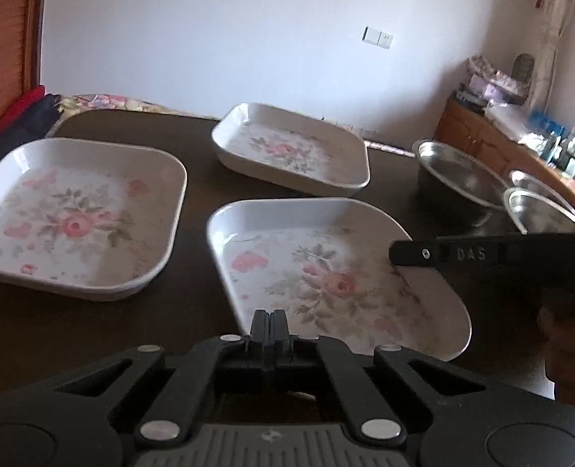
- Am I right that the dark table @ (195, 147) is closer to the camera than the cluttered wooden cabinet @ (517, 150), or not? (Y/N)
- Y
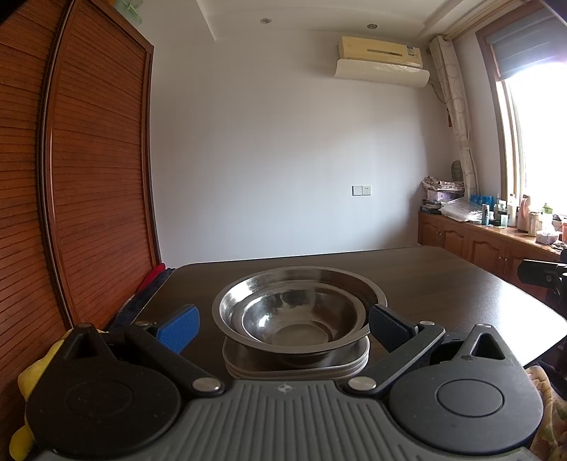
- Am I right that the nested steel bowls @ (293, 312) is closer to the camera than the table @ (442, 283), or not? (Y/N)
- Y
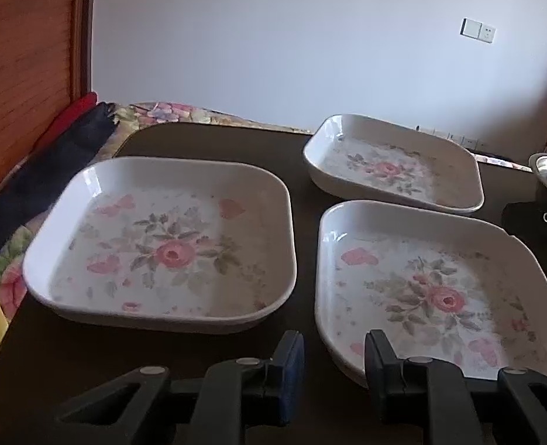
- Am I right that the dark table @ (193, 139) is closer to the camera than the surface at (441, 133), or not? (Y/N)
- Y
